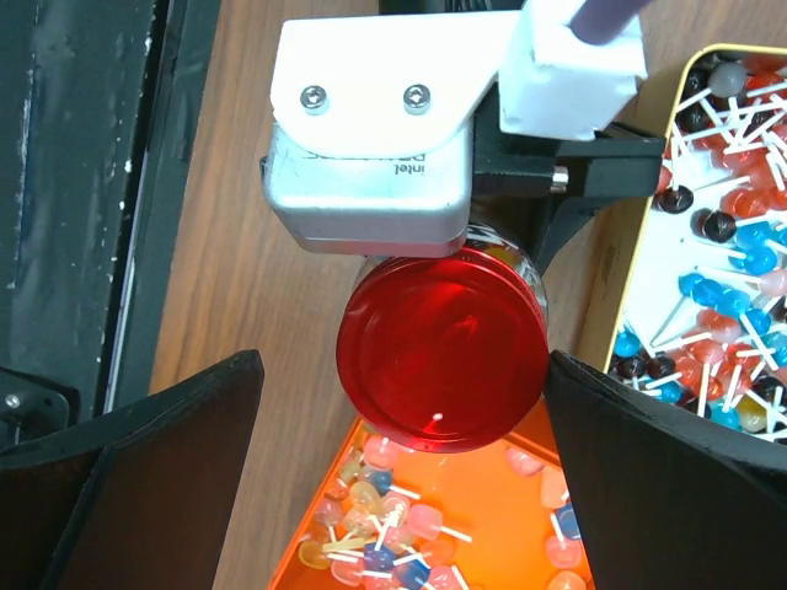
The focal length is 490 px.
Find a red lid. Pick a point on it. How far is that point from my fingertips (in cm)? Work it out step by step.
Where the fingertips would meet: at (398, 360), depth ≈ 14.9 cm
Red lid: at (444, 353), depth ≈ 13.7 cm
Forward = object depth − fingertip depth = 13.7 − 14.9 = -1.2 cm
Right of the fingertips ≈ 1.3 cm
Down from the fingertips ≈ -0.4 cm
Straight-line distance = √(forward² + right² + down²) = √((-1.2)² + 1.3² + (-0.4)²) = 1.8 cm
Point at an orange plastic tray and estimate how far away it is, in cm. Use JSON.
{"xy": [485, 498], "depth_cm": 30.2}
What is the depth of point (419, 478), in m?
0.303
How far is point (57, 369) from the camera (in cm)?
32.1
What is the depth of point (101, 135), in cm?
27.1
